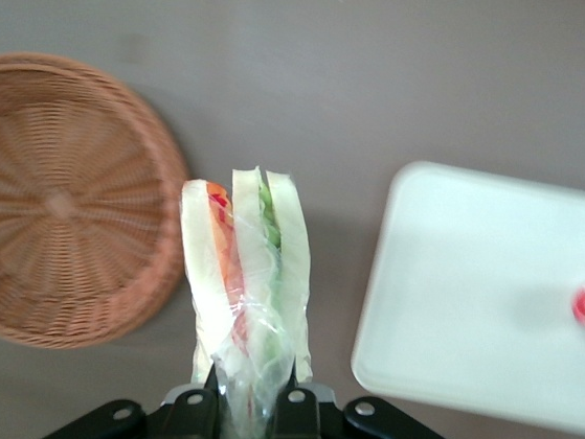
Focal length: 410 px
Q1. How far back from the lens is the surface at (335, 118) in inches?
A1. 16.8 inches.

Q2. Please determine how far apart the surface at (302, 137) and the surface at (148, 432) are. Answer in inches.
A2. 14.1 inches.

Q3. In the actual world, the surface at (552, 187) is how far from the surface at (581, 319) in inches?
A3. 5.9 inches.

Q4. Range to the surface at (148, 432) in inches?
A4. 4.2 inches.

Q5. How far from the surface at (540, 22) is the surface at (537, 74) in inches?
A5. 2.0 inches.

Q6. Estimate the distance from the camera to the surface at (537, 74). Answer in inches.
A6. 16.5 inches.

Q7. Depth estimate for the surface at (552, 187), please. Answer in inches.
A7. 17.3 inches.

